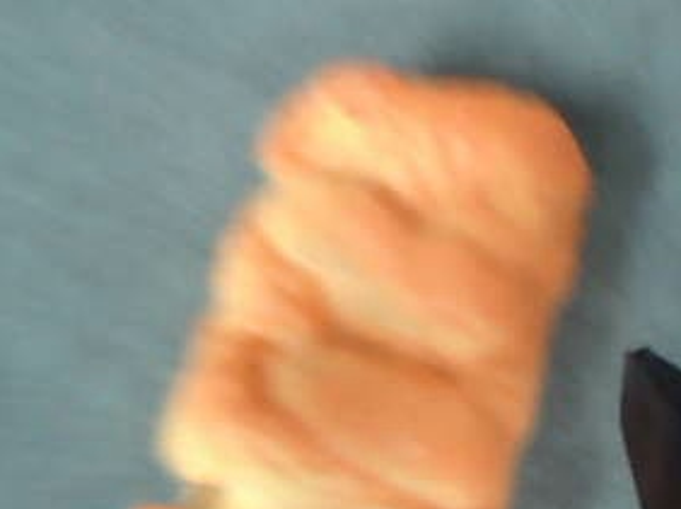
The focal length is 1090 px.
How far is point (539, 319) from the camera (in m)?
0.18
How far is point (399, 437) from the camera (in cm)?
16.7
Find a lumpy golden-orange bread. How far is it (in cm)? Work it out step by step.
Location: (346, 428)
Edge pixels: (188, 359), (526, 441)
Apparent size = √((526 - 188)² + (441 - 359)²) = 348 px
True size ≈ 5.7 cm
Depth = focal length · true size / apparent size = 1090 · 5.7 / 348 = 17.9 cm
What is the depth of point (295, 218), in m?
0.19
